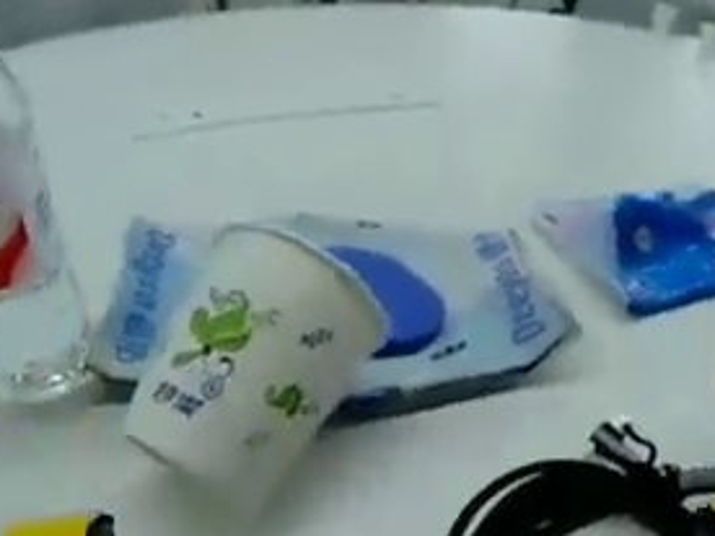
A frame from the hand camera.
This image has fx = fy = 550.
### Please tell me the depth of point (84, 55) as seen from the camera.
About 72.1 cm.

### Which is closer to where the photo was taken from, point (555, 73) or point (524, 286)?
Point (524, 286).

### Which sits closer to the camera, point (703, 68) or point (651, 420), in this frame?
Point (651, 420).

